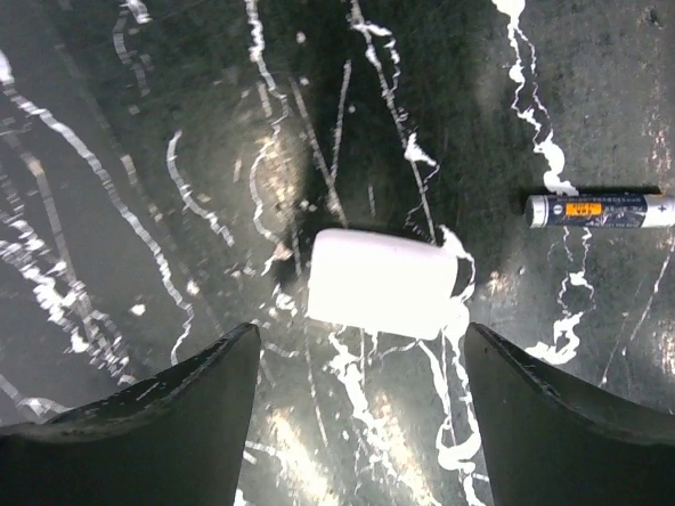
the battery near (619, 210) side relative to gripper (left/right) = right
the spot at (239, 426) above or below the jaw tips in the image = below
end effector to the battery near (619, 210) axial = 19 millimetres
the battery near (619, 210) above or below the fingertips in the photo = above
